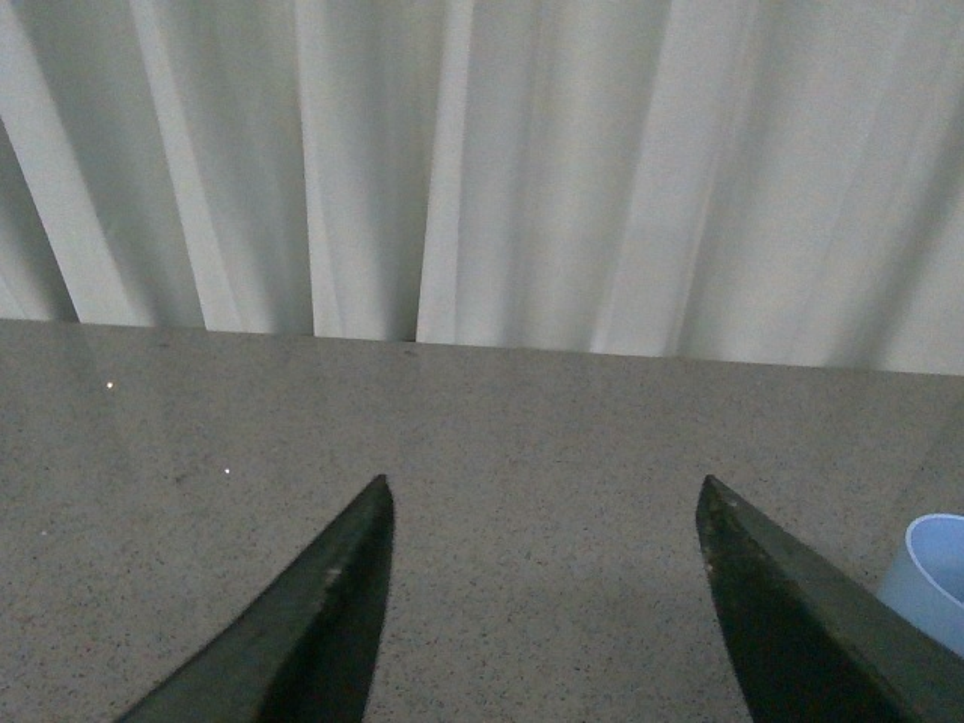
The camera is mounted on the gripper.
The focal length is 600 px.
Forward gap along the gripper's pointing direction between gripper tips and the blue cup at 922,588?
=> approx. 131 mm
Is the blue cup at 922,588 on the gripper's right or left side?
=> right
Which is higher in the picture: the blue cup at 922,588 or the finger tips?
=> the finger tips
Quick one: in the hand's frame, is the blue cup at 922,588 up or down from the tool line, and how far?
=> 181 mm down
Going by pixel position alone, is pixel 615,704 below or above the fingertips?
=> below
